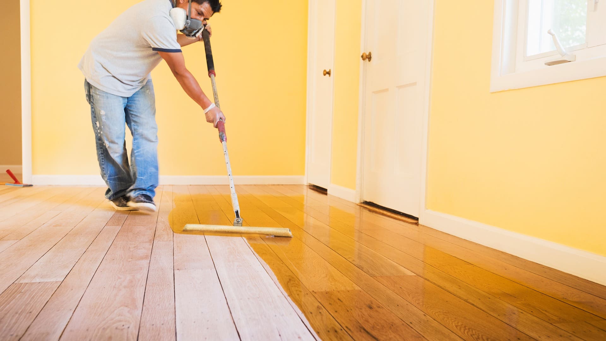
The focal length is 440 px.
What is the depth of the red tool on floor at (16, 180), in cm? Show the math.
Endpoints: (6, 170), (31, 186)
Actual size ≈ 25.7 cm
Size in the image = √((31 - 6)² + (186 - 170)²) = 30 px
Distance = focal length · actual size / size in the image = 440 · 25.7 / 30 = 376.9 cm
